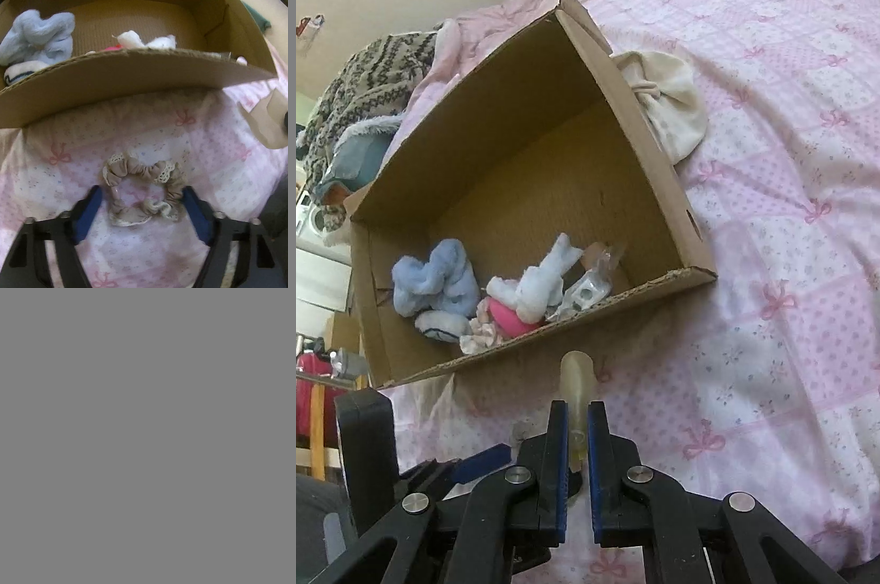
Please compute the straight-line distance between the spot at (342, 191) and the pink bedspread @ (846, 227). Answer: About 29.7 inches.
Please tell me the depth of the spot at (610, 401) as seen from the camera. Answer: About 8.2 inches.
What's the camera depth reading for the pink bedspread @ (846, 227)? Answer: About 6.3 inches.
What's the distance to the spot at (724, 310) from the camera position? Answer: About 7.2 inches.
From the camera's viewpoint, is the spot at (765, 296) closer in than the spot at (655, 99)? Yes or no? Answer: Yes.
